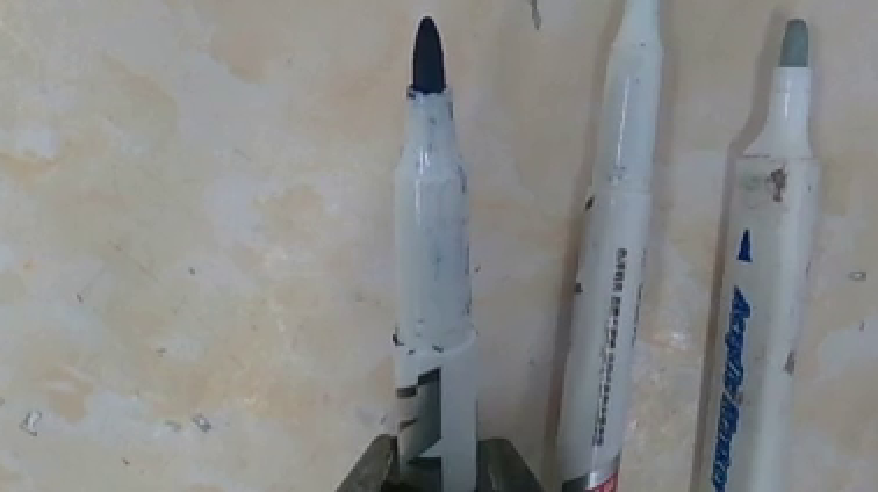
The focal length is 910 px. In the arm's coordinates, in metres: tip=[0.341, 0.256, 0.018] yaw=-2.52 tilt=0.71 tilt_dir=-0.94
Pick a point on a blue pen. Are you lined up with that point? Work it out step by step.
Blue pen: pixel (430, 210)
Where the gripper would land if it went straight down: (446, 455)
Offset right in the image ≈ -0.002 m
Offset up in the image ≈ 0.041 m
Image right, in the arm's axes = (cos(yaw), sin(yaw)) = (cos(-2.52), sin(-2.52)) = (-0.813, -0.582)
Image up, in the arm's axes = (-sin(yaw), cos(yaw)) = (0.582, -0.813)
Move = offset right · image right + offset up · image up = -0.002 · (-0.813, -0.582) + 0.041 · (0.582, -0.813) = (0.025, -0.032) m
Goal = tip + move = (0.341, 0.256) + (0.025, -0.032) = (0.366, 0.224) m
Length of the move = √(0.025² + (-0.032)²) = 0.041 m
Lined up (within 0.02 m)? 0.041 ≥ 0.02, so no
